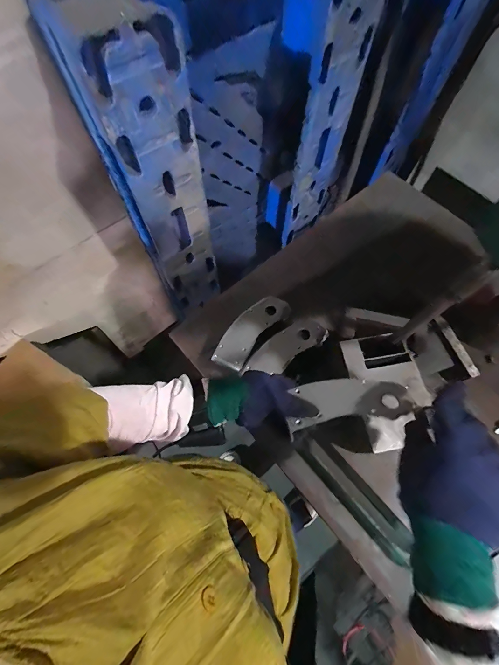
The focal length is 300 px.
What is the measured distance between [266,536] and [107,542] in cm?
21.0

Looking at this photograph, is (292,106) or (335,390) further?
(292,106)

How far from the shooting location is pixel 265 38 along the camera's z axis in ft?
1.865

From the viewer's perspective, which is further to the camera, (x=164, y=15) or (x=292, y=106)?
(x=292, y=106)

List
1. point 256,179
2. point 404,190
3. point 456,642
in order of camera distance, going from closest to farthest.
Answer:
point 456,642 < point 404,190 < point 256,179

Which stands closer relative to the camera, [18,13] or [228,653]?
[228,653]

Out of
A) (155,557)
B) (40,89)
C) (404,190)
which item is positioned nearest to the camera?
(155,557)

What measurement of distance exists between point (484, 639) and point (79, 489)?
32.3cm

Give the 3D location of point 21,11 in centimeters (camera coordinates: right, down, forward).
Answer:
(-37.6, -52.9, 49.6)

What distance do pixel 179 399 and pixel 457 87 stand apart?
1300 millimetres

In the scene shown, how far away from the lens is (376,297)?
0.740 meters

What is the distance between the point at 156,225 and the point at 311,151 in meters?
0.433

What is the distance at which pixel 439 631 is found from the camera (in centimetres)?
24.7

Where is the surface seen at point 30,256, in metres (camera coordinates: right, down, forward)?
(-0.500, -0.173, 0.686)

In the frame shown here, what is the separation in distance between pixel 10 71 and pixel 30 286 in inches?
17.15

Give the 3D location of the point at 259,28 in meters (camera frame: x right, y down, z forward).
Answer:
(0.017, -0.551, 0.546)

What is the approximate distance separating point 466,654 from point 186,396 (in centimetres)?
34.4

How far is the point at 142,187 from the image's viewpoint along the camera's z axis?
1.794 feet

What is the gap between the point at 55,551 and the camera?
17.6 cm

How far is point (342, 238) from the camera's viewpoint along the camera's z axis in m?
0.773

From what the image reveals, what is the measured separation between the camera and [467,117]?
3.743 feet

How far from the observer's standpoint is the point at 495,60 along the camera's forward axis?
100.9 centimetres

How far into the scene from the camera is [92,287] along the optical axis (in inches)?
34.26
